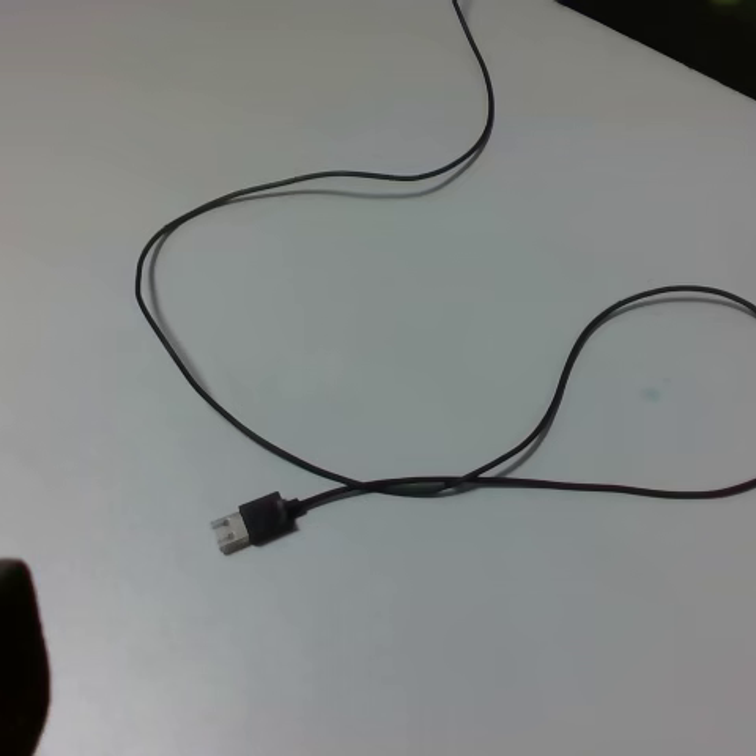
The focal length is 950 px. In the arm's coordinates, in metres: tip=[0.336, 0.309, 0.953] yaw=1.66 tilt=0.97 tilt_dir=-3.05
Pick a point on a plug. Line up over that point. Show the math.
Plug: pixel (249, 523)
Going straight down, the gripper lands: below the image
Error right in the image ~ -0.059 m
Error up in the image ~ 0.105 m
Image right, in the arm's axes = (cos(yaw), sin(yaw)) = (cos(1.66), sin(1.66)) = (-0.089, 0.996)
Image up, in the arm's axes = (-sin(yaw), cos(yaw)) = (-0.996, -0.089)
Move = error right * image right + error up * image up = -0.059 * (-0.089, 0.996) + 0.105 * (-0.996, -0.089) = (-0.099, -0.068) m
Goal = tip + move = (0.336, 0.309) + (-0.099, -0.068) = (0.237, 0.241) m
Length of the move = sqrt((-0.099)**2 + (-0.068)**2) = 0.120 m
Lined up already (within 0.02 m)? 0.120 >= 0.02, so no
